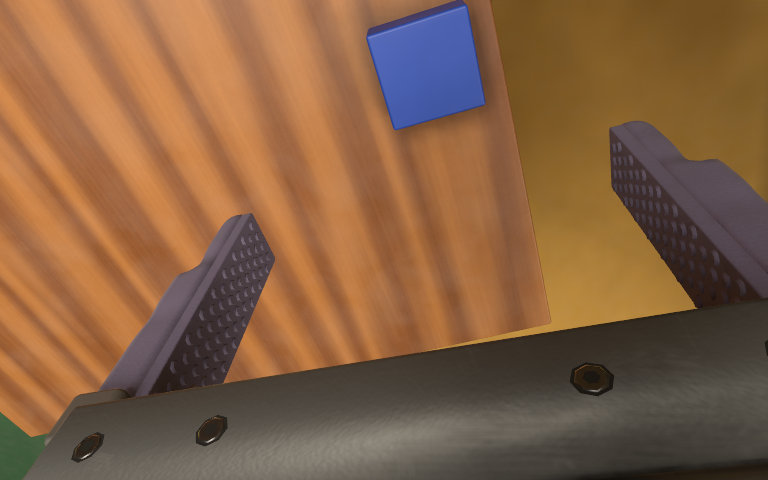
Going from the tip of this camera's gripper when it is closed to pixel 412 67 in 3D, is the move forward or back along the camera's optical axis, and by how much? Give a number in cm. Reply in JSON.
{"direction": "forward", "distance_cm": 14.4}

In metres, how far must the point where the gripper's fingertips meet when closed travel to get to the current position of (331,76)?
0.204

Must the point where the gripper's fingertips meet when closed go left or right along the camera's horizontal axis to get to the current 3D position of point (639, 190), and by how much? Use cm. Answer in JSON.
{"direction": "right", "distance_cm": 5.0}

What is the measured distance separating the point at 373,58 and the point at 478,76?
0.217 feet

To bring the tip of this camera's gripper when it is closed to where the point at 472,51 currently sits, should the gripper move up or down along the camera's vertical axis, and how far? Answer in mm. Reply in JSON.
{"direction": "up", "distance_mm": 101}

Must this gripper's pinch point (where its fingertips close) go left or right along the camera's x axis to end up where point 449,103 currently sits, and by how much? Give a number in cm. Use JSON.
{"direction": "right", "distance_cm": 2.9}

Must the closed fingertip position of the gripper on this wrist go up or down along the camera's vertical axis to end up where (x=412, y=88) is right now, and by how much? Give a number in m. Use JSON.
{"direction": "up", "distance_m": 0.083}

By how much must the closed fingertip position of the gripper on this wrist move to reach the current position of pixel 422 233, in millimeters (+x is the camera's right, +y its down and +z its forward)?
(19, 7, 241)

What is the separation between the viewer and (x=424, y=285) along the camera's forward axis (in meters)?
0.424

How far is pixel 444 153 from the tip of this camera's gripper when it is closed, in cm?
21.1

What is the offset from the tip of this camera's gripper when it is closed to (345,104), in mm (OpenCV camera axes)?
(-40, -82, 183)

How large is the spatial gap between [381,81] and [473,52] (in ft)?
0.192

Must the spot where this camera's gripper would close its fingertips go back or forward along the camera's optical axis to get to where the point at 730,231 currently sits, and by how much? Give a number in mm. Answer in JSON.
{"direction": "back", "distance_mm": 65}

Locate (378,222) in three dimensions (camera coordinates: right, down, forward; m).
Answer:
(-0.004, -0.014, 0.388)

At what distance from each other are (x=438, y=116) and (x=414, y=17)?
6.1 cm

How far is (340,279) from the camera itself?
1.382 feet

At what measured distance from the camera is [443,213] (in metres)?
0.382

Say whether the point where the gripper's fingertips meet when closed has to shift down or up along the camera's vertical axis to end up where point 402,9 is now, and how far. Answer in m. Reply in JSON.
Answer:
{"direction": "up", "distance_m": 0.132}

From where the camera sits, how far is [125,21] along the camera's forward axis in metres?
0.306

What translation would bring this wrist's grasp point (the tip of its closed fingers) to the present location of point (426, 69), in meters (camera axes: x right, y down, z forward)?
(0.014, -0.093, 0.144)
